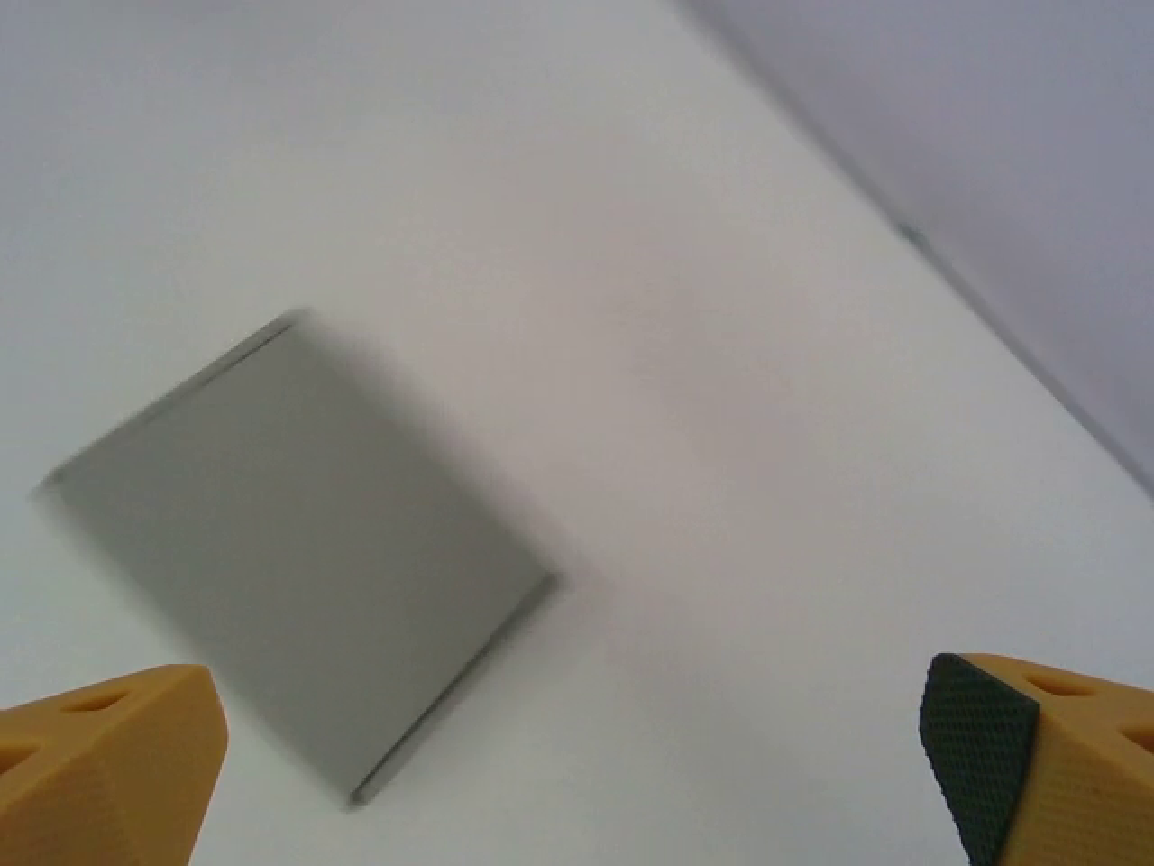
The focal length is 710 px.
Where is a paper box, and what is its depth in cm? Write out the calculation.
Position in the image: (298, 549)
Opposite edges: (165, 396), (457, 688)
Size in the image = sqrt((457 - 165)**2 + (688 - 396)**2) = 413 px
True size ~ 16.3 cm
Distance = focal length * true size / size in the image = 710 * 16.3 / 413 = 28.0 cm
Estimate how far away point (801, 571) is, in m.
0.35
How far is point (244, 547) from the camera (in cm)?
26.7
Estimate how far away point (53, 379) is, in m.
0.27
